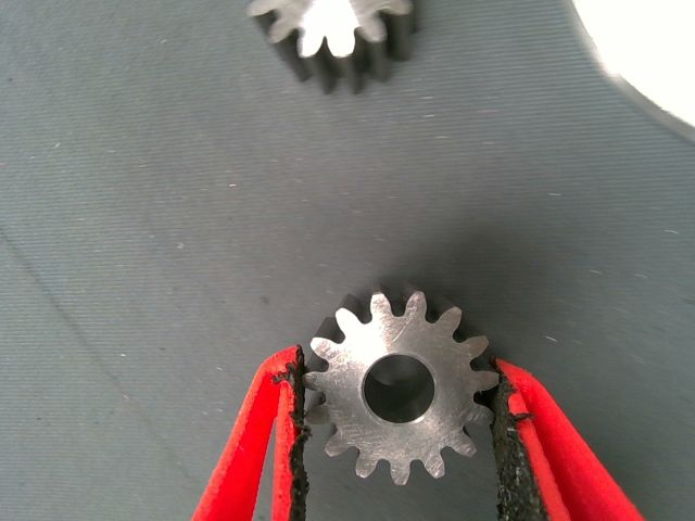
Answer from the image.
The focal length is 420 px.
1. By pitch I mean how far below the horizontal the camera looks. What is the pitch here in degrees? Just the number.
82
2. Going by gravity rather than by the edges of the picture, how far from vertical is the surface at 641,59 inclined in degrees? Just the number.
86
